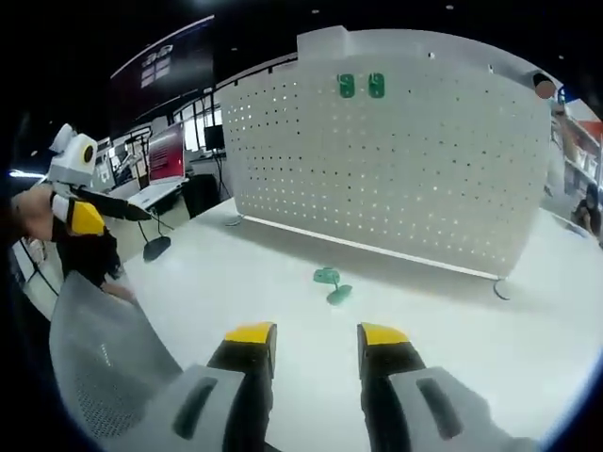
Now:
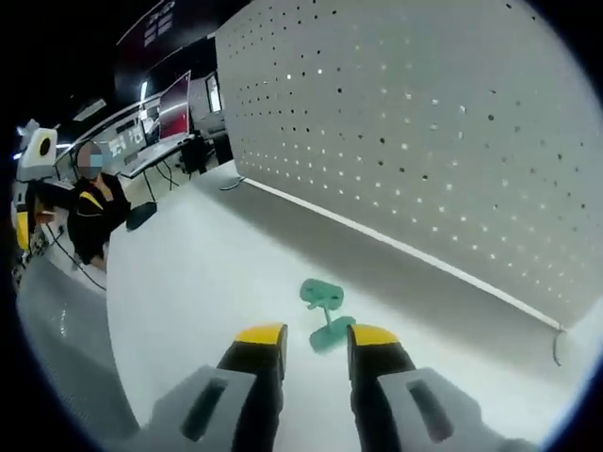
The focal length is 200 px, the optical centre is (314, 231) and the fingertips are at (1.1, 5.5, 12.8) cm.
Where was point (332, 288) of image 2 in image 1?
[335, 272]
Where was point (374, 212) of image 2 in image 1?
[355, 231]
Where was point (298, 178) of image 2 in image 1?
[294, 213]
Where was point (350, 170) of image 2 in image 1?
[334, 206]
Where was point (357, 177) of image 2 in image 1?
[340, 209]
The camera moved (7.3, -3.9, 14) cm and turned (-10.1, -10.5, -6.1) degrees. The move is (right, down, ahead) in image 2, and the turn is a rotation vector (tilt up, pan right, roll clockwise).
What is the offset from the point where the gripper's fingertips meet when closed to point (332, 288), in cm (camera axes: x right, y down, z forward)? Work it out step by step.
Same point in image 1: (335, 272)
Lens distortion: small
Without the rotation = (335, 272) rotated by (10.1, 10.5, 6.1) degrees = (370, 241)
Shift in y = 241 - 288 = -47 px
Pixels from centre = 241 - 231 = 10 px
Depth = (focal length · move down - pixels from centre · move ahead) / shift = (200 · (-3.9) - 10 · 14) / (-47) = (-780 - 140) / (-47) = -920 / (-47) = 19.6 cm
Right of the camera ≈ 1.8 cm
Down from the camera ≈ 5.8 cm
From the fingertips = (right, down, depth) - fingertips = (1.8, 5.8, 19.6) - (1.1, 5.5, 12.8) = (0.7, 0.3, 6.8) cm
Is that point where the fingertips would close? no
